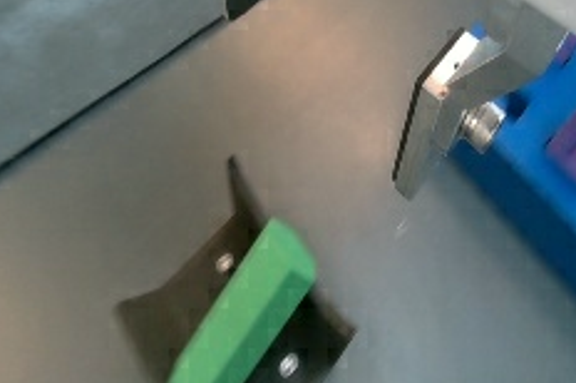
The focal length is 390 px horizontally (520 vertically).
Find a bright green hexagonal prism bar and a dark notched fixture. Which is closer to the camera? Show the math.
Bright green hexagonal prism bar: at (244, 322), depth ≈ 22.7 cm
Dark notched fixture: at (175, 304), depth ≈ 29.1 cm
Depths: 22.7 < 29.1
Closer: bright green hexagonal prism bar
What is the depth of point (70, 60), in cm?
34.5
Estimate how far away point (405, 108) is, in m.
0.392
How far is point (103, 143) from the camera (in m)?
0.348
